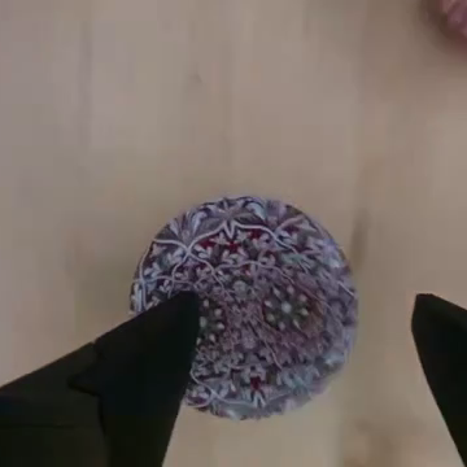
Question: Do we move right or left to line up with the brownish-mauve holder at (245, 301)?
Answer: left

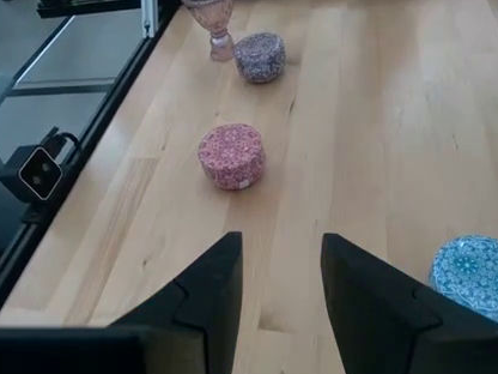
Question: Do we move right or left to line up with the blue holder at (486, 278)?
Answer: right

